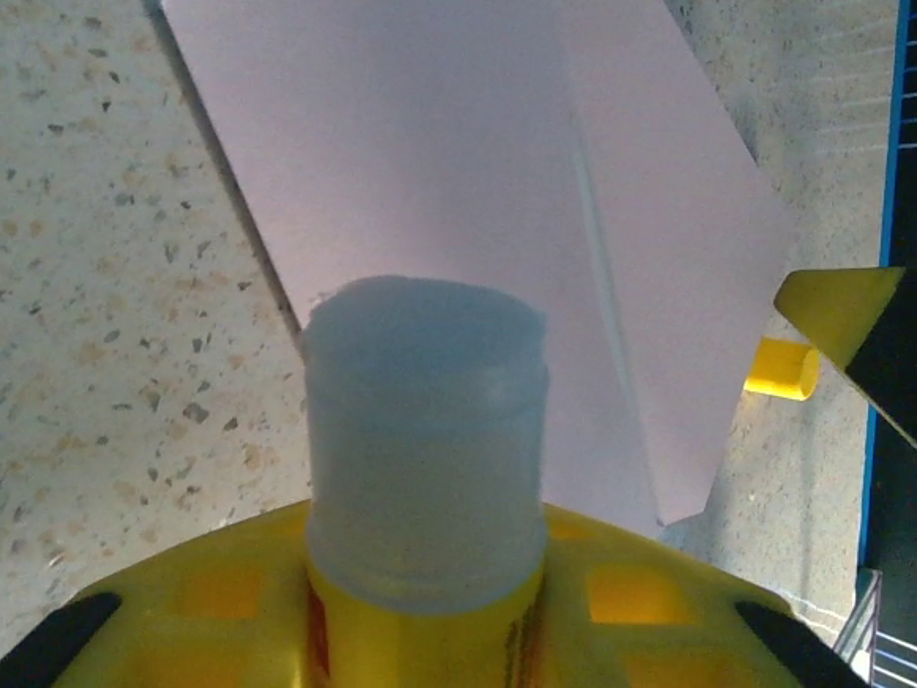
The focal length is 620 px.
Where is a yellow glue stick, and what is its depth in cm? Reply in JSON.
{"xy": [426, 376], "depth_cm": 5.3}
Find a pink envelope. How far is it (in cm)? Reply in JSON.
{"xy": [483, 108], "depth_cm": 15.4}
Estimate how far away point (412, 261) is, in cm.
14.4
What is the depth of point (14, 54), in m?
0.09
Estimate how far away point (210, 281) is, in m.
0.11
